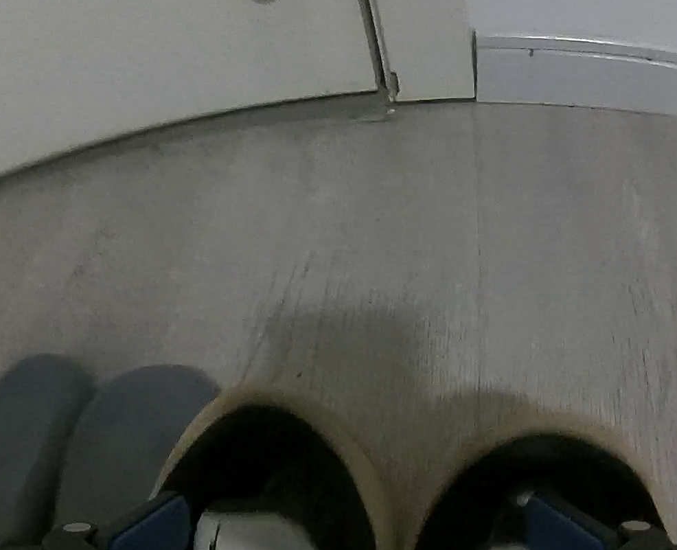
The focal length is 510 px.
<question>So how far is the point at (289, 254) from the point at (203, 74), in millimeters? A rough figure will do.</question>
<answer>202</answer>
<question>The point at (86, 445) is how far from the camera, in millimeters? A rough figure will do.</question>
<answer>263</answer>
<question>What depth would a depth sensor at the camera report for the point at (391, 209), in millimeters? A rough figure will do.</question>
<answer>354</answer>
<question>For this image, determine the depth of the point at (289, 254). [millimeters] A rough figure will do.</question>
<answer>349</answer>
